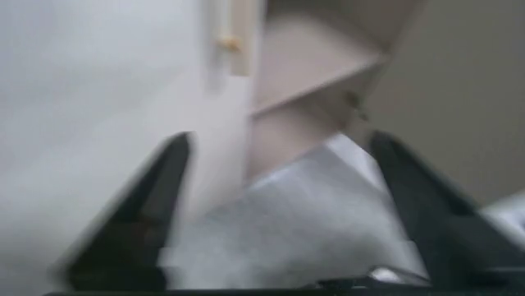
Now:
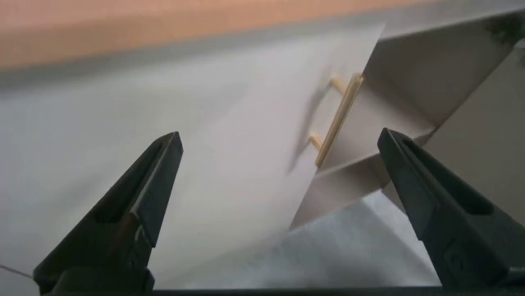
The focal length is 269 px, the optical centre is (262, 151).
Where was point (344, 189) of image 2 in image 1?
[304, 133]
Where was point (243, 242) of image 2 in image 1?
[193, 192]
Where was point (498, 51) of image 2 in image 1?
out of view
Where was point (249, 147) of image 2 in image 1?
[137, 46]
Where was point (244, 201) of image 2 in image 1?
[168, 132]
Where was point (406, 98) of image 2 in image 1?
[355, 24]
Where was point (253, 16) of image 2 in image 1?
out of view
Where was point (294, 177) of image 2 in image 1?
[224, 102]
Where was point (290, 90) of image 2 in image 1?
out of view
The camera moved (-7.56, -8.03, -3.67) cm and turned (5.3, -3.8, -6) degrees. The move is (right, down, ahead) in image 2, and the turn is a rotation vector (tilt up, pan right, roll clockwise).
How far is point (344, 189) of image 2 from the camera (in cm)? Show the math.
Same point in image 1: (304, 133)
Lens distortion: small
With the camera's turn undone = (304, 133) rotated by (-5.3, 3.8, 6) degrees = (323, 163)
Parallax in y = 163 - 189 = -26 px
Pixels from centre = 163 - 151 = 12 px
Depth = (focal length · move down - pixels from centre · move ahead) / parallax = (269 · (-8.03) - 12 · (-3.67)) / (-26) = (-2160.07 - (-44.04)) / (-26) = -2116.03 / (-26) = 81.4 cm
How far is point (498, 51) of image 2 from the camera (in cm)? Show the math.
Same point in image 1: out of view, so can't triangulate
Depth by eye ≈ 48.2 cm
